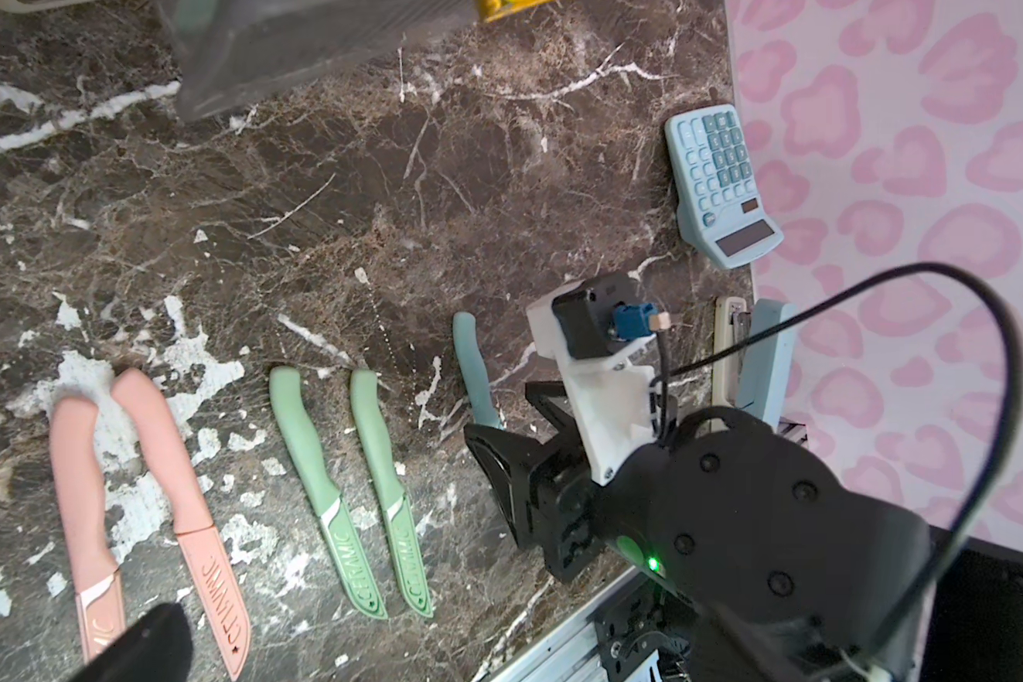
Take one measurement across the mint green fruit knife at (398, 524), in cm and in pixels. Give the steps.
Actual size ≈ 17.0 cm
Endpoints: (357, 369), (423, 615)
Apparent size = √((423 − 357)² + (615 − 369)²) = 255 px
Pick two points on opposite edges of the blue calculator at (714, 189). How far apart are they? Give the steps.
Actual size ≈ 14.8 cm
Endpoints: (686, 112), (743, 264)
Apparent size = √((743 − 686)² + (264 − 112)²) = 162 px
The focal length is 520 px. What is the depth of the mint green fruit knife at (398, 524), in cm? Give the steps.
Distance from the camera = focal length × actual size ÷ apparent size = 520 × 17.0 ÷ 255 = 34.7 cm
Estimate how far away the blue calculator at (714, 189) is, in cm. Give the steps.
Distance from the camera = focal length × actual size ÷ apparent size = 520 × 14.8 ÷ 162 = 47.5 cm
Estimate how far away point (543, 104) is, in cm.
41.1
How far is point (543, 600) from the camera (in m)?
0.427
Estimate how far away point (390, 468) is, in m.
0.335
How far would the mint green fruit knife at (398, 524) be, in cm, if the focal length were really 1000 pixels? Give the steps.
Distance from the camera = focal length × actual size ÷ apparent size = 1000 × 17.0 ÷ 255 = 66.7 cm
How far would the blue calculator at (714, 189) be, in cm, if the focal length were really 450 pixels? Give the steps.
Distance from the camera = focal length × actual size ÷ apparent size = 450 × 14.8 ÷ 162 = 41.1 cm
